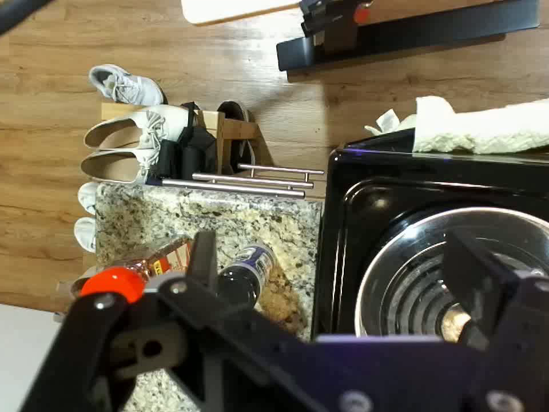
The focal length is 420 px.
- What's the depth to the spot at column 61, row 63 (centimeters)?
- 140.4cm
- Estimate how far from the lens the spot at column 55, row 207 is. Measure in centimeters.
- 149.9cm
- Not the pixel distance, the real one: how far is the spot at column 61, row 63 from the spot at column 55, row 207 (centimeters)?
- 50.8cm
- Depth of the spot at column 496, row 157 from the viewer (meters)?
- 0.387m
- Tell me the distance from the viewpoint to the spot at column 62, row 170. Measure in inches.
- 57.9in
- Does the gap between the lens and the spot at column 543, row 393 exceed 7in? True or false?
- false
